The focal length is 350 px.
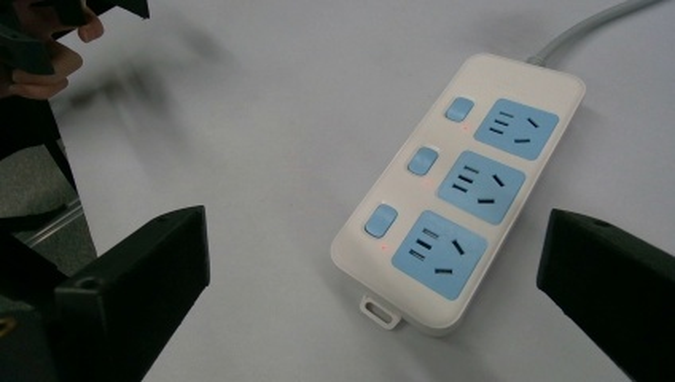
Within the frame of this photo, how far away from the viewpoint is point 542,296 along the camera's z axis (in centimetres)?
16.8

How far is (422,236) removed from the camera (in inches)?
6.63

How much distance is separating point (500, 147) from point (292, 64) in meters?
0.198

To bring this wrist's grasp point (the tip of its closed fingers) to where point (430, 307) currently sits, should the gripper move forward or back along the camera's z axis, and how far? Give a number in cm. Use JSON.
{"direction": "forward", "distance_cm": 3.9}

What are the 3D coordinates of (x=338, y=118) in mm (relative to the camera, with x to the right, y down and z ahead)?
(1, -54, 260)

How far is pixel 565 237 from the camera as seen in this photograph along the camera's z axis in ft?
0.274

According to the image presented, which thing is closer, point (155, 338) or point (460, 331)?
point (155, 338)

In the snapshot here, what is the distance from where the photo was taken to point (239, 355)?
0.622 ft

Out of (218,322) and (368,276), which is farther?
(218,322)

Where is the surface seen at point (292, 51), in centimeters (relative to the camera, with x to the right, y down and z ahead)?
(-4.1, -12.8, 31.7)

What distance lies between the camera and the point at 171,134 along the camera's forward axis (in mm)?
298

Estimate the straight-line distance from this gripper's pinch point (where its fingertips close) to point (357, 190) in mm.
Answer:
113

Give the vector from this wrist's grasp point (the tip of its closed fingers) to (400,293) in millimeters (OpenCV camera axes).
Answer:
(20, 40, 45)

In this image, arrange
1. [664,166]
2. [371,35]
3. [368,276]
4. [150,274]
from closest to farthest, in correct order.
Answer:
[150,274] < [368,276] < [664,166] < [371,35]

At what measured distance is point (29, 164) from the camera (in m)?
1.531

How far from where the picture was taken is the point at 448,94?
0.690 ft

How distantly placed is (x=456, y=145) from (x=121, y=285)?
0.560 feet

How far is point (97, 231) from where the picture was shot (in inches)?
10.26

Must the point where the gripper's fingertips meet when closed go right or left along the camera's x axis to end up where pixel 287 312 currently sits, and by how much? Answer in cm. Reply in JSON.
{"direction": "left", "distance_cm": 3.7}

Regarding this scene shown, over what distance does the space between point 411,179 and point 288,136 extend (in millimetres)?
115

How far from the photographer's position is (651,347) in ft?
0.213

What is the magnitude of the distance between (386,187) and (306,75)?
0.502ft

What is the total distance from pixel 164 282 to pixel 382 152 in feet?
0.593

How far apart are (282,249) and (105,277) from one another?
157 millimetres

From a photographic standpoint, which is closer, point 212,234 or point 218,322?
point 218,322

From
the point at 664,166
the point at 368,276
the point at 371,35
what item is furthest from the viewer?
the point at 371,35

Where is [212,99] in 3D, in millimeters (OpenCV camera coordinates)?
(-111, -82, 309)
